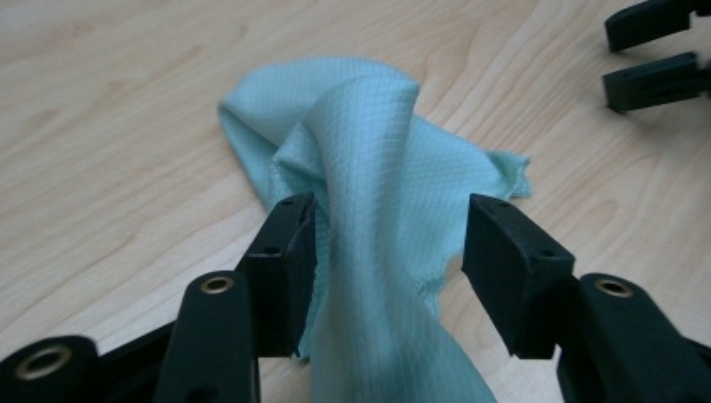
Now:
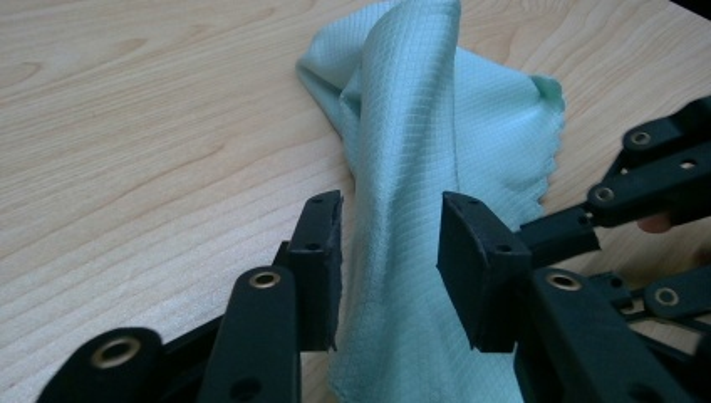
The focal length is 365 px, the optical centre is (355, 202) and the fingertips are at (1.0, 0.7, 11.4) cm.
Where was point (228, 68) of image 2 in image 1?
[145, 132]
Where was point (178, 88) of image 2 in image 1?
[89, 167]
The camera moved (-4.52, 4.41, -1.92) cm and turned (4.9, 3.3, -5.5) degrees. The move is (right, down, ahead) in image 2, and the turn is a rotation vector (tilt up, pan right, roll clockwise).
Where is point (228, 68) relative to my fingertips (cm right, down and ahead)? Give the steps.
Match in image 1: (145, 132)
Lens distortion: small
Corrected for the turn = (145, 132) rotated by (-4.9, -3.3, 5.5) degrees = (126, 141)
Disparity in x = 126 - 228 = -102 px
Pixels from centre = 126 - 355 = -229 px
Depth = (focal length * move right - pixels from centre * move ahead) / disparity = (365 * (-4.52) - (-229) * (-1.92)) / (-102) = (-1649.8 - 439.68) / (-102) = -2089.48 / (-102) = 20.5 cm
Right of the camera = (x - centre x) * depth / focal length = (228 - 355) * 20.5 / 365 = -7.1 cm
Down from the camera = (y - centre y) * depth / focal length = (68 - 202) * 20.5 / 365 = -7.5 cm
Offset = (right, down, depth) - fingertips = (-7.1, -7.5, 20.5) - (1.0, 0.7, 11.4) = (-8.1, -8.2, 9.1) cm
Would the fingertips close on that exact spot? no
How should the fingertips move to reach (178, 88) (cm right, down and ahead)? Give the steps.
Match in image 1: (89, 167)
Lens distortion: small
Corrected for the turn = (89, 167) rotated by (-4.9, -3.3, 5.5) degrees = (61, 170)
Disparity in x = 61 - 178 = -117 px
Pixels from centre = 61 - 355 = -294 px
Depth = (focal length * move right - pixels from centre * move ahead) / disparity = (365 * (-4.52) - (-294) * (-1.92)) / (-117) = (-1649.8 - 564.48) / (-117) = -2214.28 / (-117) = 18.9 cm
Right of the camera = (x - centre x) * depth / focal length = (178 - 355) * 18.9 / 365 = -9.2 cm
Down from the camera = (y - centre y) * depth / focal length = (88 - 202) * 18.9 / 365 = -5.9 cm
Offset = (right, down, depth) - fingertips = (-9.2, -5.9, 18.9) - (1.0, 0.7, 11.4) = (-10.2, -6.6, 7.5) cm
Would the fingertips close on that exact spot? no
